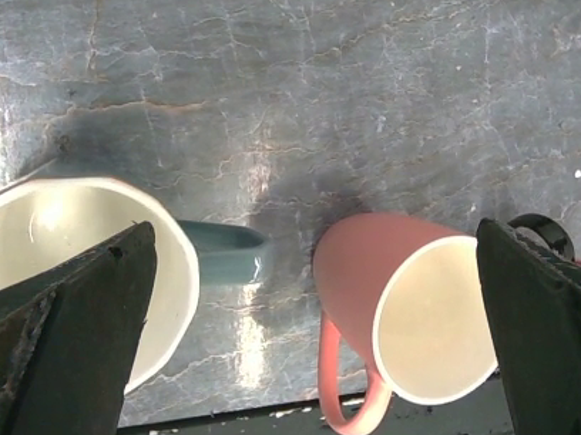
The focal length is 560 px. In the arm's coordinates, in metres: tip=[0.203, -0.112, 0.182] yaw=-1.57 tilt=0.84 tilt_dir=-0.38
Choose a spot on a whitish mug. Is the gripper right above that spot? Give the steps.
Whitish mug: pixel (30, 250)
Spot straight below the gripper: (195, 171)
Error right in the picture: about -0.084 m
Error up in the picture: about -0.038 m
Picture right, in the arm's axes = (cos(yaw), sin(yaw)) = (cos(-1.57), sin(-1.57)) = (0.001, -1.000)
Picture up, in the arm's axes = (-sin(yaw), cos(yaw)) = (1.000, 0.001)
Move = error right * picture right + error up * picture up = -0.084 * (0.001, -1.000) + (-0.038) * (1.000, 0.001) = (-0.038, 0.084) m
New position = tip + move = (0.203, -0.112) + (-0.038, 0.084) = (0.165, -0.028) m
Length of the move = sqrt((-0.038)^2 + 0.084^2) = 0.092 m
Lined up (within 0.02 m)? 0.092 >= 0.02, so no
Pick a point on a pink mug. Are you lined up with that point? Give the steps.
Pink mug: pixel (420, 313)
Spot straight below the gripper: (195, 171)
Error right in the picture: about 0.109 m
Error up in the picture: about -0.077 m
Picture right, in the arm's axes = (cos(yaw), sin(yaw)) = (cos(-1.57), sin(-1.57)) = (0.001, -1.000)
Picture up, in the arm's axes = (-sin(yaw), cos(yaw)) = (1.000, 0.001)
Move = error right * picture right + error up * picture up = 0.109 * (0.001, -1.000) + (-0.077) * (1.000, 0.001) = (-0.077, -0.109) m
New position = tip + move = (0.203, -0.112) + (-0.077, -0.109) = (0.126, -0.221) m
Length of the move = sqrt((-0.077)^2 + (-0.109)^2) = 0.133 m
Lined up (within 0.02 m)? 0.133 >= 0.02, so no
